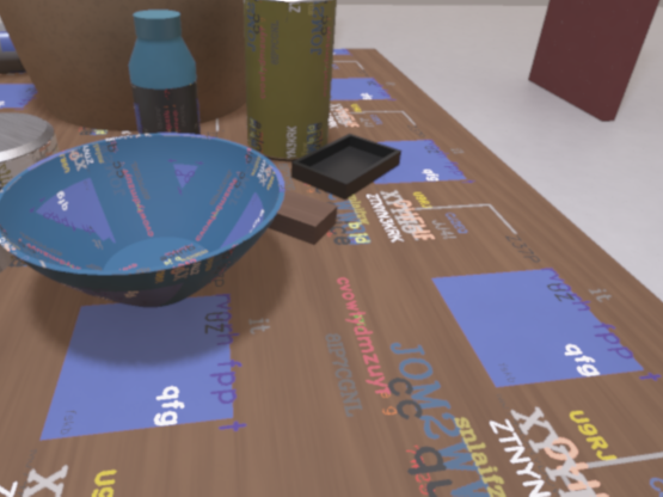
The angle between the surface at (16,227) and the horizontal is 59 deg.
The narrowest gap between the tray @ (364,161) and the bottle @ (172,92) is 2.8 inches.
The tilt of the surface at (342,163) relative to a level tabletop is 0 deg.
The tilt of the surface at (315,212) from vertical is 90 deg.
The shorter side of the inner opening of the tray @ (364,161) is 1.7 inches.
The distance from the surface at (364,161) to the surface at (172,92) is 5.9 inches.
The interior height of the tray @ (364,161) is 0.4 inches.
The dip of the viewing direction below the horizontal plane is 36 deg.
